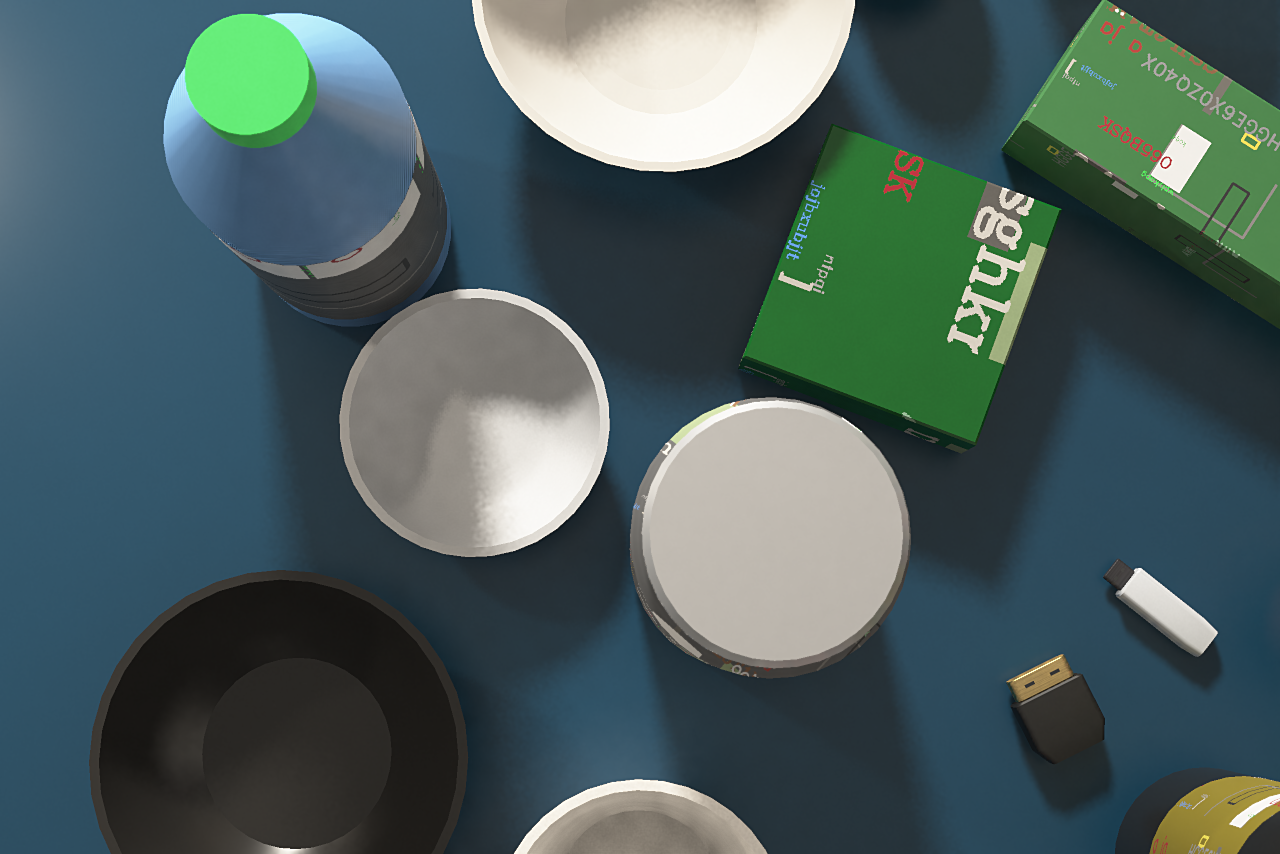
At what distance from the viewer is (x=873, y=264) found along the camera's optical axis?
0.617 m

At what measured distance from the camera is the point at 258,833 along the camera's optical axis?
0.621 metres

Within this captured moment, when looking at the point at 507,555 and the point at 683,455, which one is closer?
the point at 683,455

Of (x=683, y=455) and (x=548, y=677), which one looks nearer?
(x=683, y=455)

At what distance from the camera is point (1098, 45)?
0.615 meters

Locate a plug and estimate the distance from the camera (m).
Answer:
(1161,608), 0.626 m

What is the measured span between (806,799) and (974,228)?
19.2cm

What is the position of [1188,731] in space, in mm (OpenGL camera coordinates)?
(179, -99, -630)

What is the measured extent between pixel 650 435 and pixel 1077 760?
17.5 cm

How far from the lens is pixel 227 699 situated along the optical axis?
0.625 metres

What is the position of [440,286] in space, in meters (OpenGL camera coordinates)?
(-0.067, 0.047, -0.644)

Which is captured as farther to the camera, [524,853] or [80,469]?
[80,469]

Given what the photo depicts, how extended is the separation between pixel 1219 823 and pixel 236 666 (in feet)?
1.005

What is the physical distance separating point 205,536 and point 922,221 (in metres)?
0.255

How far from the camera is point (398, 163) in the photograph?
0.518 m

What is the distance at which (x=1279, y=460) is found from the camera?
640 millimetres

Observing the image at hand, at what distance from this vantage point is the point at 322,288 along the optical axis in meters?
0.571

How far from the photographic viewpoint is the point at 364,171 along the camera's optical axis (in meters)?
0.508
